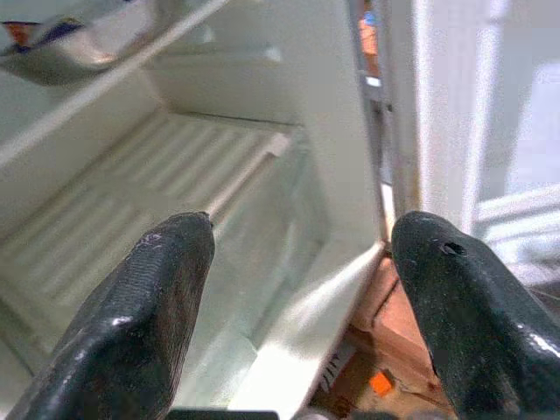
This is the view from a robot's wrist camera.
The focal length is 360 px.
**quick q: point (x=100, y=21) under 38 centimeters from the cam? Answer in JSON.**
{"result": true}

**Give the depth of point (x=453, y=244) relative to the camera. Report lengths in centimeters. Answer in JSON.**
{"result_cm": 7.4}

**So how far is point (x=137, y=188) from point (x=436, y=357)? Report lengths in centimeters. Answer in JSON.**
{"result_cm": 39.8}

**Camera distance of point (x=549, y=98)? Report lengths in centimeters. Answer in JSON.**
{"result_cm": 37.0}

